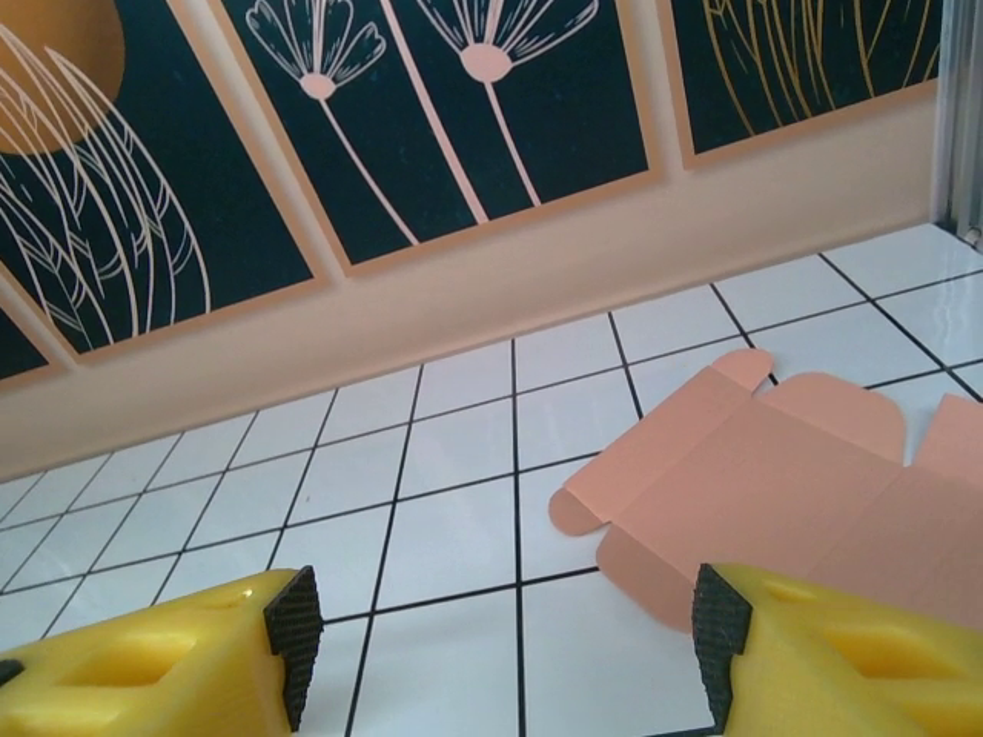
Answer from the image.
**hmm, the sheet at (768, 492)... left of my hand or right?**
Right.

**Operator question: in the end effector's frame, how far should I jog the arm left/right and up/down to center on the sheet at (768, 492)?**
Right by 0.163 m, down by 0.152 m.

